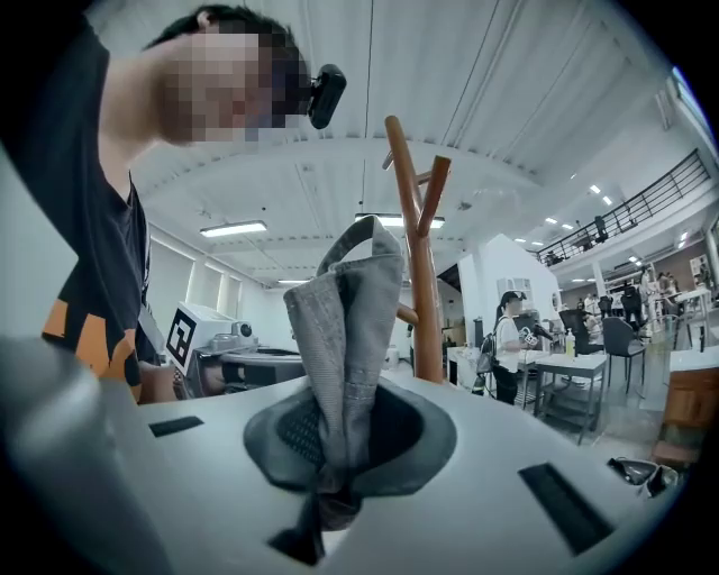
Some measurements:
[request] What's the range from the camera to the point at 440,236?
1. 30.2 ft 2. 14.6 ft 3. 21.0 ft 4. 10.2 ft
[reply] 4
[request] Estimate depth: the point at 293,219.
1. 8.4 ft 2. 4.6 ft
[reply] 1
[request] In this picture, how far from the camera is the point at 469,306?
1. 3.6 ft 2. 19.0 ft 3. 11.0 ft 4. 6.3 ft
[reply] 3
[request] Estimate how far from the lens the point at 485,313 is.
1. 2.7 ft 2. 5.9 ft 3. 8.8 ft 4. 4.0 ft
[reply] 3
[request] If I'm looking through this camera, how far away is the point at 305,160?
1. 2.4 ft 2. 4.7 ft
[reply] 2
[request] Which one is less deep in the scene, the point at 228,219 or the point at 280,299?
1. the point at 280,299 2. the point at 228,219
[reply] 2
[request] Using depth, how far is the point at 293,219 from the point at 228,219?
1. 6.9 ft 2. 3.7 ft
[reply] 2
